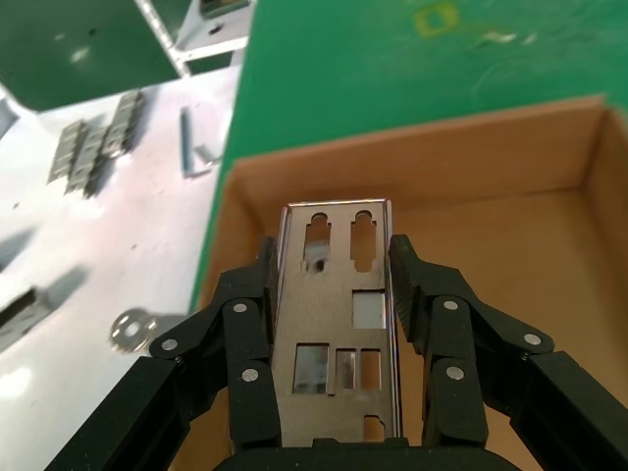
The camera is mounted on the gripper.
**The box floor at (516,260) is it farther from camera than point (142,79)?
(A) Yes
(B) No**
(B) No

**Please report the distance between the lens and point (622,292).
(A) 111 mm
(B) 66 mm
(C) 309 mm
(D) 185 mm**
(D) 185 mm

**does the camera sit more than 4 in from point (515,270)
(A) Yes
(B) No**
(A) Yes

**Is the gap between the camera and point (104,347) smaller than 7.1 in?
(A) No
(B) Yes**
(A) No

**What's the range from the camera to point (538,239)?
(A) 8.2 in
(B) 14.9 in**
(A) 8.2 in

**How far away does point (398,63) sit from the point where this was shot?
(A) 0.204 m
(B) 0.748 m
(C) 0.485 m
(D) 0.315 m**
(D) 0.315 m

